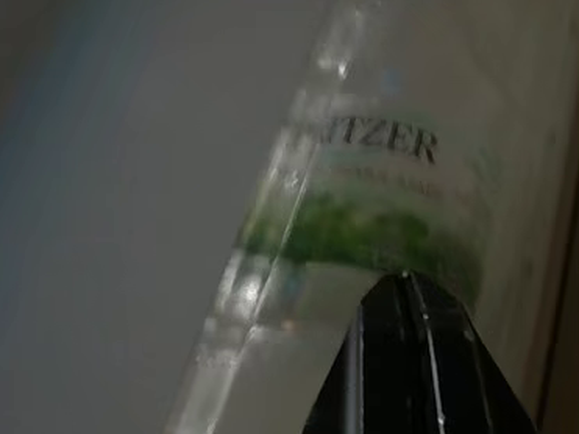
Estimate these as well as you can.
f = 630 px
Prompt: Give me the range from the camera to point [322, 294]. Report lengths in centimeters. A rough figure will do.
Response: approximately 11 cm

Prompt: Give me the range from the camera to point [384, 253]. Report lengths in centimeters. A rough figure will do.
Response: approximately 11 cm

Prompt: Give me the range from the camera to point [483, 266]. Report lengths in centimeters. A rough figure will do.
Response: approximately 12 cm

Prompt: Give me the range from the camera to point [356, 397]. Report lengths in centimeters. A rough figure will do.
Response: approximately 7 cm

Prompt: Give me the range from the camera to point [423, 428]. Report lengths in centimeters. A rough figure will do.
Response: approximately 7 cm

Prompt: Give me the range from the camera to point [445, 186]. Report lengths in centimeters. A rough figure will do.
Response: approximately 12 cm

